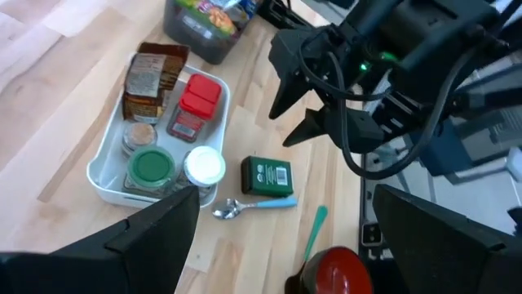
**Question:** From the jaws, how far left or right is the red-lidded jar? No need to be exact.
**Answer:** The lateral offset of the red-lidded jar from the gripper fingertips is 0.10 m to the left.

**Question:** would 0.1 m of forward travel leave the gripper short of the red-lidded jar
Answer yes or no.
**Answer:** yes

**Question:** Sideways distance, fingertips to the brown packet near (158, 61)? No need to be exact.
**Answer:** Laterally, the brown packet lies away from the gripper tips by 0.14 m to the left.

